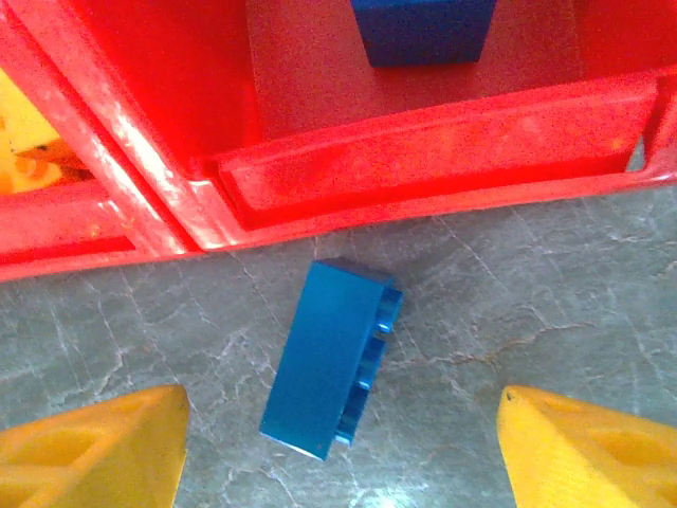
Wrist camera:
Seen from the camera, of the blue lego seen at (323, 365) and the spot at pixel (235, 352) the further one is the spot at pixel (235, 352).
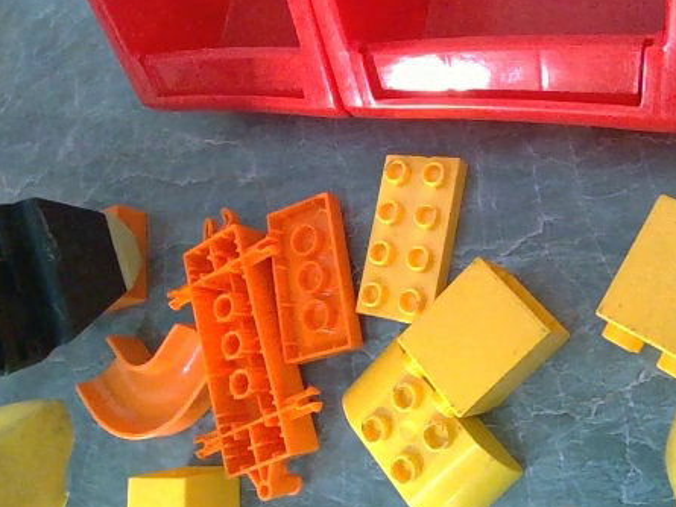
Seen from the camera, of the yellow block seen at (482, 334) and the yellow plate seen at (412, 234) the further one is the yellow plate.
